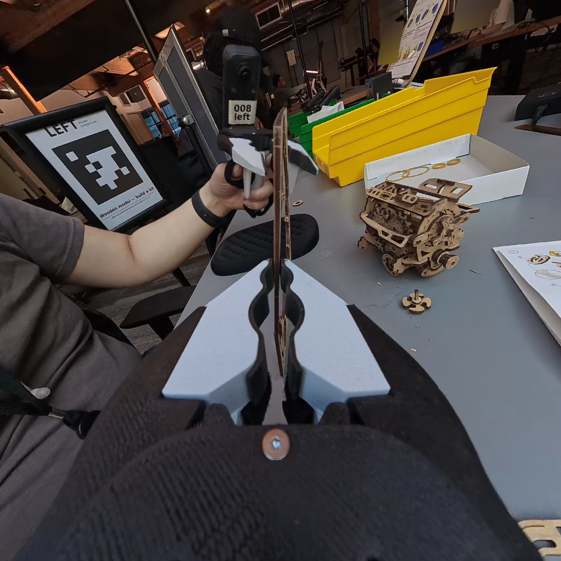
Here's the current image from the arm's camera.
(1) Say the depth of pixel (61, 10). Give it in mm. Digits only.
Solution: 3593
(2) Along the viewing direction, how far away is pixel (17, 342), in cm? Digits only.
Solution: 27.7
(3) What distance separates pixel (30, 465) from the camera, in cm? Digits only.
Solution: 25.3
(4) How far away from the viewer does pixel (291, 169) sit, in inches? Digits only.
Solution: 11.7
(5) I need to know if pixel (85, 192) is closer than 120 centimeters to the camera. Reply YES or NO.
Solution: YES
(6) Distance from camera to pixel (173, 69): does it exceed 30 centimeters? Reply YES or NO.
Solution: YES
